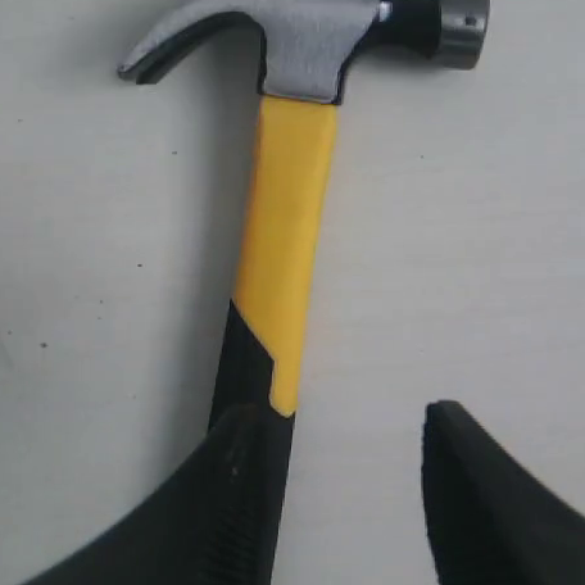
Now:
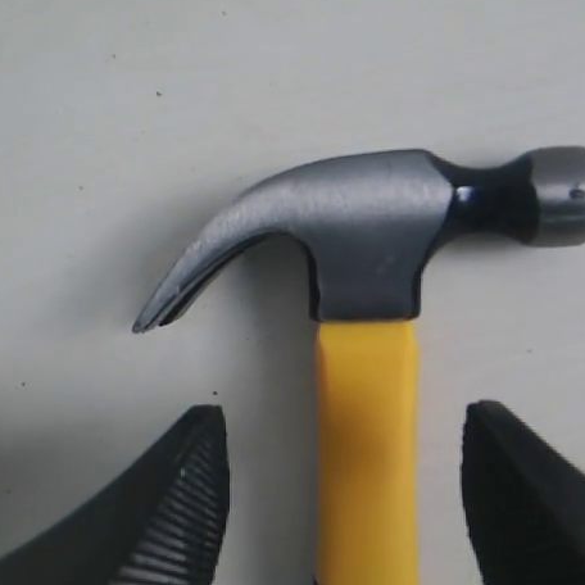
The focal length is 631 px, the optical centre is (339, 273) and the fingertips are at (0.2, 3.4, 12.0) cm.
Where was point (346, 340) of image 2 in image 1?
[281, 113]
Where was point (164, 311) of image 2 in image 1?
[144, 62]
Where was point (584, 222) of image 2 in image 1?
[473, 48]
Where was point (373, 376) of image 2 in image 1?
[298, 144]
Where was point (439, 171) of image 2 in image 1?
out of view
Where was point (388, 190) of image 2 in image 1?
out of view
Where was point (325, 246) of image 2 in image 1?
[275, 30]
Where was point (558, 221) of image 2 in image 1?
[454, 44]
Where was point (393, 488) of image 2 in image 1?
[300, 230]
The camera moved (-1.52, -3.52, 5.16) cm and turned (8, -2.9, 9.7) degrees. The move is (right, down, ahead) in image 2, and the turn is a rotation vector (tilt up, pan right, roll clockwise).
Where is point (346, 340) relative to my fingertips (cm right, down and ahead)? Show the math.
In image 1: (281, 113)
Lens distortion: small
Corrected for the turn = (281, 113) rotated by (-8, 2.9, -9.7) degrees = (296, 213)
Disparity in y = 213 - 340 = -127 px
Pixels from centre = 213 - 273 = -60 px
Depth = (focal length * move down - pixels from centre * move ahead) / disparity = (631 * (-3.52) - (-60) * 5.16) / (-127) = (-2221.12 - (-309.6)) / (-127) = -1911.52 / (-127) = 15.1 cm
Right of the camera = (x - centre x) * depth / focal length = (346 - 339) * 15.1 / 631 = 0.2 cm
Down from the camera = (y - centre y) * depth / focal length = (340 - 273) * 15.1 / 631 = 1.6 cm
From the fingertips = (right, down, depth) - fingertips = (0.2, 1.6, 15.1) - (0.2, 3.4, 12.0) = (0.0, -1.8, 3.1) cm
Would closing now pinch that exact spot? no
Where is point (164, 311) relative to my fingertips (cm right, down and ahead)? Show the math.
In image 1: (144, 62)
Lens distortion: small
Corrected for the turn = (144, 62) rotated by (-8, 2.9, -9.7) degrees = (160, 189)
Disparity in y = 189 - 311 = -122 px
Pixels from centre = 189 - 273 = -84 px
Depth = (focal length * move down - pixels from centre * move ahead) / disparity = (631 * (-3.52) - (-84) * 5.16) / (-122) = (-2221.12 - (-433.44)) / (-122) = -1787.68 / (-122) = 14.7 cm
Right of the camera = (x - centre x) * depth / focal length = (164 - 339) * 14.7 / 631 = -4.1 cm
Down from the camera = (y - centre y) * depth / focal length = (311 - 273) * 14.7 / 631 = 0.9 cm
From the fingertips = (right, down, depth) - fingertips = (-4.1, 0.9, 14.7) - (0.2, 3.4, 12.0) = (-4.3, -2.5, 2.7) cm
Would closing now pinch that exact spot? no
